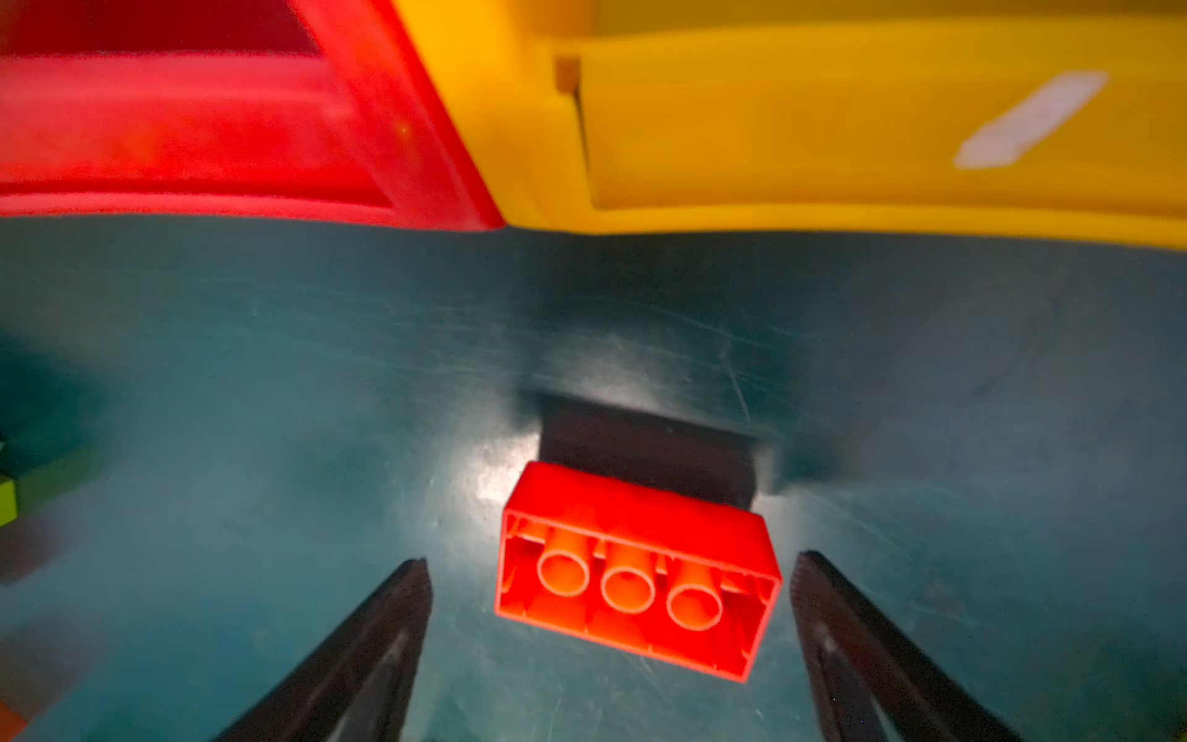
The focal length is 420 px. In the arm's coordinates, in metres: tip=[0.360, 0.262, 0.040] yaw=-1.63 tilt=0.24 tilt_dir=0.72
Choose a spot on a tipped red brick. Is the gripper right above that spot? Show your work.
Tipped red brick: at (640, 578)
Going straight down, the gripper lands at: (592, 570)
Error right in the picture: about 0.011 m
Error up in the picture: about -0.006 m
Picture right, in the arm's axes = (cos(yaw), sin(yaw)) = (cos(-1.63), sin(-1.63)) = (-0.059, -0.998)
Picture up, in the arm's axes = (-sin(yaw), cos(yaw)) = (0.998, -0.059)
Move = error right * picture right + error up * picture up = 0.011 * (-0.059, -0.998) + (-0.006) * (0.998, -0.059) = (-0.007, -0.011) m
Goal = tip + move = (0.360, 0.262) + (-0.007, -0.011) = (0.353, 0.251) m
Length of the move = sqrt((-0.007)^2 + (-0.011)^2) = 0.013 m
Lined up (within 0.02 m)? 0.013 < 0.02, so yes
